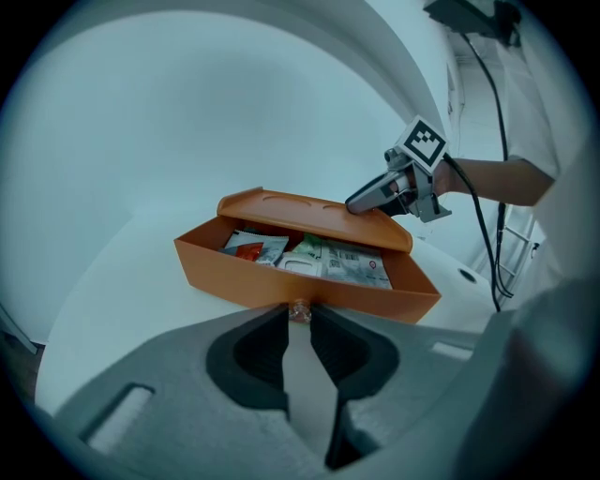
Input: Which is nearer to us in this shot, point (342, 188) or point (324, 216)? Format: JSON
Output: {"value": "point (324, 216)"}
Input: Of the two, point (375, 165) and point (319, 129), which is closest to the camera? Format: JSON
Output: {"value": "point (319, 129)"}
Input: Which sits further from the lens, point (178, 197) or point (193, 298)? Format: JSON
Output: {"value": "point (178, 197)"}
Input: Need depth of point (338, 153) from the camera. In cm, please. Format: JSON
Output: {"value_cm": 47.1}
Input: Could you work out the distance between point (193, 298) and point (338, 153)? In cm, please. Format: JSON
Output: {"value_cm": 58.2}
